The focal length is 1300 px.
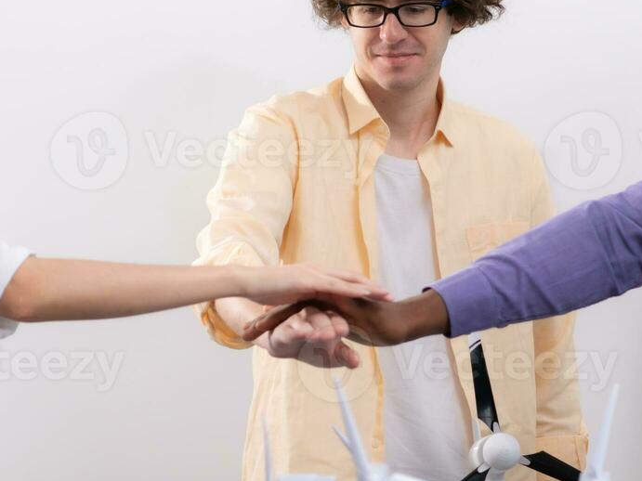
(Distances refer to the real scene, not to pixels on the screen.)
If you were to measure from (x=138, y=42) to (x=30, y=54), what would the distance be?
294 millimetres

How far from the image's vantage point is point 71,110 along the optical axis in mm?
3534

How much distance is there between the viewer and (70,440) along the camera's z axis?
11.7 ft

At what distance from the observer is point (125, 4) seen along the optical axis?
3525 mm

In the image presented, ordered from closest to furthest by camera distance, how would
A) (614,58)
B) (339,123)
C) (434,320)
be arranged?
(434,320) < (339,123) < (614,58)

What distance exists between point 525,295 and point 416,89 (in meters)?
0.58

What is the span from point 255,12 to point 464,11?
1.05 metres

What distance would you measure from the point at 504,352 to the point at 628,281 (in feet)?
1.21

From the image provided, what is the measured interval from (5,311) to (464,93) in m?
1.85

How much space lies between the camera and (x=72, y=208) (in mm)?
3546

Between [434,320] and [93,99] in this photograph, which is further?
[93,99]

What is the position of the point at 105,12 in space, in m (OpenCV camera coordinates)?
(-0.58, -0.62, 3.53)

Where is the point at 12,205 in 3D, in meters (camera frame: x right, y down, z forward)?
(-0.83, -0.10, 3.55)

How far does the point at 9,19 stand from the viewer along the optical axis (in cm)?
354

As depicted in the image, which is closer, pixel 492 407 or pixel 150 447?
pixel 492 407

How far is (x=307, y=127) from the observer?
2.51m

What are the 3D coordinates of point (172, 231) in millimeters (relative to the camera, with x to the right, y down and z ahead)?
(-400, -25, 3530)

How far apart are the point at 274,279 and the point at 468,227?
0.59 metres

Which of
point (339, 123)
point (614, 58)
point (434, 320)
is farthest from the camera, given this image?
point (614, 58)

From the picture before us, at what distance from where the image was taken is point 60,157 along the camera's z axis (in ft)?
11.6

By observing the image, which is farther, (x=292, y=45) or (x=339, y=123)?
(x=292, y=45)

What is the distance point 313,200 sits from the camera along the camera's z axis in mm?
2485

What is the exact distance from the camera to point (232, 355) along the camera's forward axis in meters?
3.53
